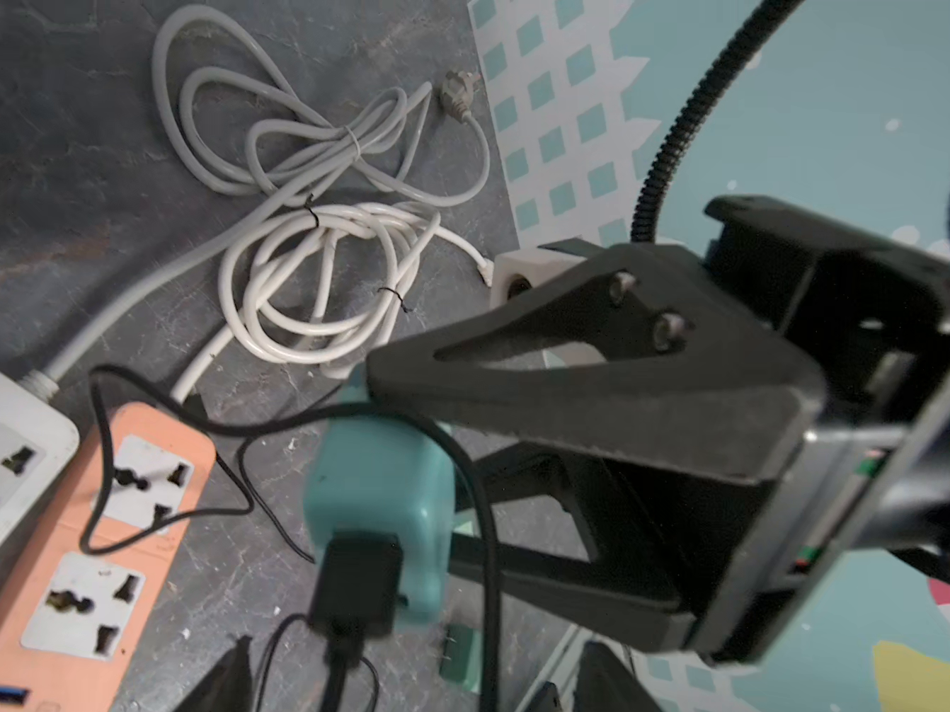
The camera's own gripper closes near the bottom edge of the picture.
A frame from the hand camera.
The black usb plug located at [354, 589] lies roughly 30 mm from the fingertips.
